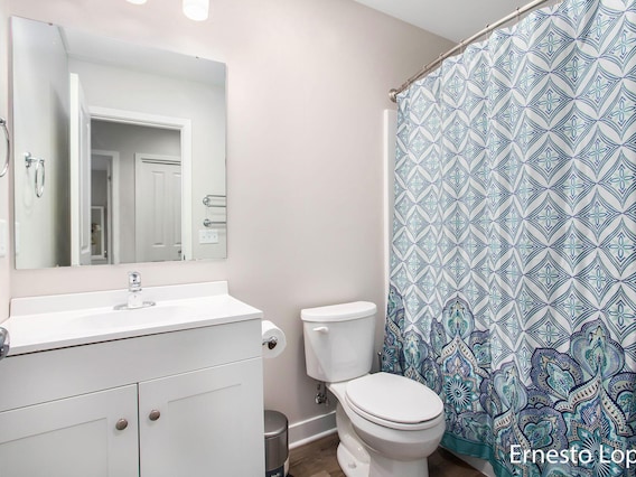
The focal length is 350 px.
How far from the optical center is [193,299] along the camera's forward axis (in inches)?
61.0

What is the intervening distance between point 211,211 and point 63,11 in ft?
3.07

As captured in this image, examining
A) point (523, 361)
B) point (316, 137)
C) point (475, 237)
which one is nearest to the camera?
point (523, 361)

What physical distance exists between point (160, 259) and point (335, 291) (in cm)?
94

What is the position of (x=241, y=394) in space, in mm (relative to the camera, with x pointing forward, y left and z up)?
(1219, 268, -546)

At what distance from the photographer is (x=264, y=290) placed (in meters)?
1.77

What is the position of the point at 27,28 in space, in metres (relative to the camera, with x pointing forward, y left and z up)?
(1.30, 1.08, 0.78)

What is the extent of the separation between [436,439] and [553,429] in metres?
0.42

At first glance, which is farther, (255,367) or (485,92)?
(485,92)

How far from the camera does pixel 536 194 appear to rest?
51.7 inches

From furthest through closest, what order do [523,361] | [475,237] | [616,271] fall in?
[475,237], [523,361], [616,271]

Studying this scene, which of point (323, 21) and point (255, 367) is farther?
point (323, 21)

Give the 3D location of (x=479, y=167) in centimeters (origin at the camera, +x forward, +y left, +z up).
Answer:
(158, -74, 32)

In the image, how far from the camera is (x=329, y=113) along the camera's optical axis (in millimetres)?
1967

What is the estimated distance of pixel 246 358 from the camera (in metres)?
1.23

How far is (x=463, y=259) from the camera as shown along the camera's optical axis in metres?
1.66

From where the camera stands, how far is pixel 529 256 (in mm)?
1337

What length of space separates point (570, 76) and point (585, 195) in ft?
1.44

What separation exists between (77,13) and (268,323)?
1.44 metres

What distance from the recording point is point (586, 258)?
119 centimetres

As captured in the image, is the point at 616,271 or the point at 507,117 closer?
the point at 616,271

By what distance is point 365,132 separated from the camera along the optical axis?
210cm

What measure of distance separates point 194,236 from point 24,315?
66 cm
